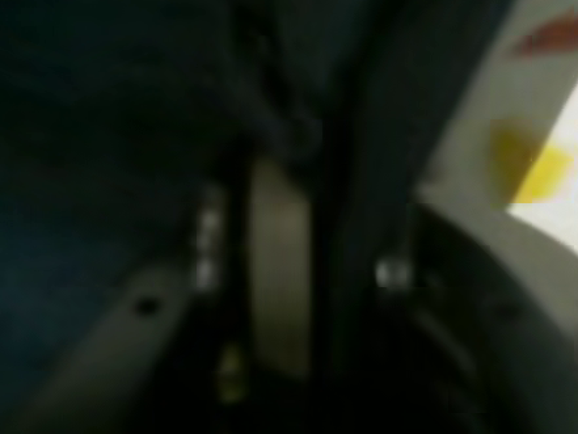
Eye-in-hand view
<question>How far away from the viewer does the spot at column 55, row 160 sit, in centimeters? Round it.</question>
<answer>I'd estimate 14 centimeters.</answer>
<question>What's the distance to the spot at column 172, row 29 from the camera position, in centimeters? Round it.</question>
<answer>The depth is 12 centimeters.</answer>
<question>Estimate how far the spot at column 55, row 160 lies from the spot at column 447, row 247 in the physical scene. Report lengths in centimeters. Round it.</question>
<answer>They're about 8 centimeters apart.</answer>
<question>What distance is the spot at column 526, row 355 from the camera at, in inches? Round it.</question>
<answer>Roughly 3 inches.</answer>
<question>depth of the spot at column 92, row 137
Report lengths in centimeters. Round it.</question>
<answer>The spot at column 92, row 137 sits about 13 centimeters away.</answer>
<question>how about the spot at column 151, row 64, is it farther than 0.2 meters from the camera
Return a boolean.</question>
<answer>False</answer>
